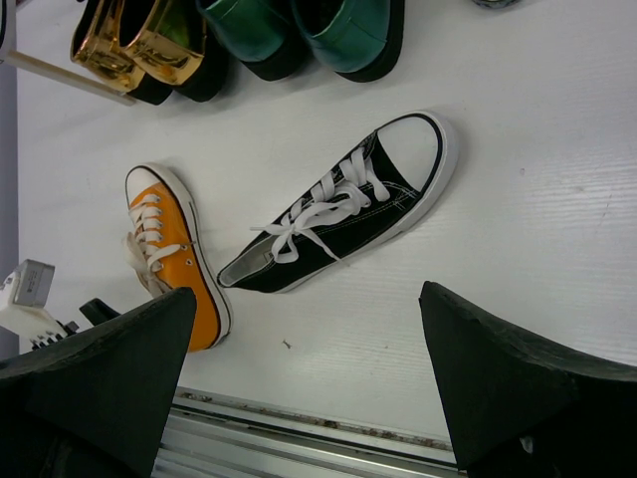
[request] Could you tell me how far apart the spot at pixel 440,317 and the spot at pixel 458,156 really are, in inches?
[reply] 10.4 inches
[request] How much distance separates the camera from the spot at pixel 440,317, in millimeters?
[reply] 126 millimeters
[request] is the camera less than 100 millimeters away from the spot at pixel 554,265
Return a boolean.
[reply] false
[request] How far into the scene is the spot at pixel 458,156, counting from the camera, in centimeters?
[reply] 35.5 centimeters
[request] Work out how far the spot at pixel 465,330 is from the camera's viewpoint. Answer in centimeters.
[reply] 10.4 centimeters
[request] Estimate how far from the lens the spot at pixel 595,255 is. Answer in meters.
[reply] 0.308 meters
